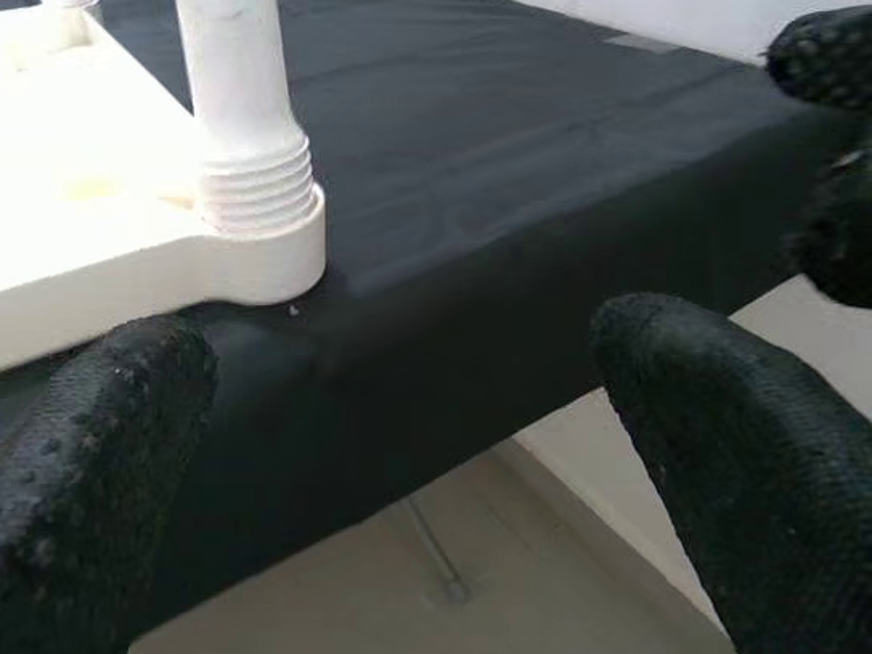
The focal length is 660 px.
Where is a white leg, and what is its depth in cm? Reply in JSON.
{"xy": [256, 190], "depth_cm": 23.7}
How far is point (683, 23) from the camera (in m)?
0.587
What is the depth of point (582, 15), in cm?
68.3
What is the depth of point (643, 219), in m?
0.342
